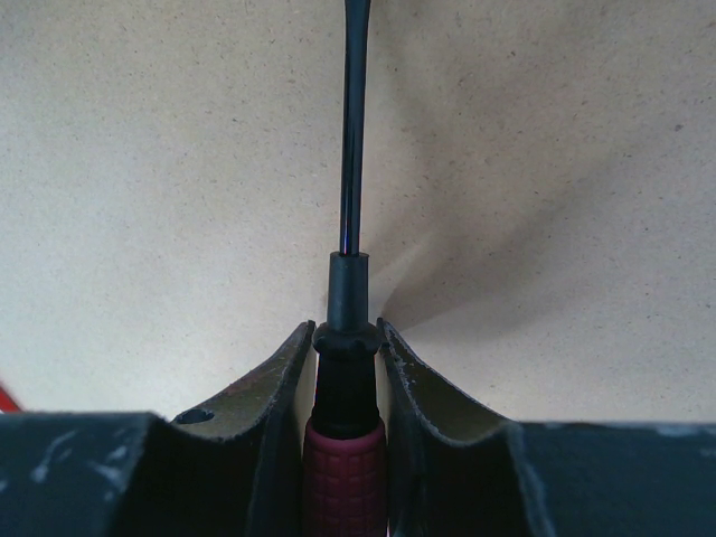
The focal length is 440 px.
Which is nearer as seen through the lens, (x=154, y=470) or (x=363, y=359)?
(x=154, y=470)

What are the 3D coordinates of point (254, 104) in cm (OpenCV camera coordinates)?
(-2.9, -4.8, 12.4)

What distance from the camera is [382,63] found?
0.108 metres

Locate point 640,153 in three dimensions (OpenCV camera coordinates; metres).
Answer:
(0.067, -0.028, 0.103)

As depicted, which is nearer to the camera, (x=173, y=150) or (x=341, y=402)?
(x=341, y=402)

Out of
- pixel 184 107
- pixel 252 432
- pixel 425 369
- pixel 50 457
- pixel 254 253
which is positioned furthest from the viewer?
pixel 254 253

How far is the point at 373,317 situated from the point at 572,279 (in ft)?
0.220

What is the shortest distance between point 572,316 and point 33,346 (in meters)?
0.282

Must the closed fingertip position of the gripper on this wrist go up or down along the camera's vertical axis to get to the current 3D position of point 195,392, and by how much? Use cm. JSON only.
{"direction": "down", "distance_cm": 4.3}

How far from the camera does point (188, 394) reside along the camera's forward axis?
0.234 m

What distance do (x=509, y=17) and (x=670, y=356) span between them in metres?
0.110

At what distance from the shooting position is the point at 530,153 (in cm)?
11.0

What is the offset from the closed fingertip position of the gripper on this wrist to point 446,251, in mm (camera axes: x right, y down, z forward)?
(31, -27, -15)

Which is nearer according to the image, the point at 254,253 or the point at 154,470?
the point at 154,470

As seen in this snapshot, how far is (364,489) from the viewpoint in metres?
0.104

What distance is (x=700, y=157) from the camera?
0.326 ft

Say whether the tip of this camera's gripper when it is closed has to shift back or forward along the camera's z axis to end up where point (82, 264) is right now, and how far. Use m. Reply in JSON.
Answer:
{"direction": "forward", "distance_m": 0.042}

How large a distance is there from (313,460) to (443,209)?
76 millimetres

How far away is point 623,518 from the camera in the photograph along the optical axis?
0.029m

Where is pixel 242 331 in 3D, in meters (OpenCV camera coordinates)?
(-0.049, 0.025, 0.187)

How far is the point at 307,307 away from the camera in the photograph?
166mm

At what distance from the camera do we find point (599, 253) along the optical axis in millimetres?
120

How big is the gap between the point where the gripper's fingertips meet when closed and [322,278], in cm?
2.1

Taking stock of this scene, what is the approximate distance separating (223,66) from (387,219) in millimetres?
63

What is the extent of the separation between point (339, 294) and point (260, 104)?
5.8 centimetres

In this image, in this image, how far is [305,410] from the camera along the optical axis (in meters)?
0.108

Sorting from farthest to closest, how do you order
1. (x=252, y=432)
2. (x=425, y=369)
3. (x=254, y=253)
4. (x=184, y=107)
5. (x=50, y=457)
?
1. (x=254, y=253)
2. (x=184, y=107)
3. (x=425, y=369)
4. (x=252, y=432)
5. (x=50, y=457)
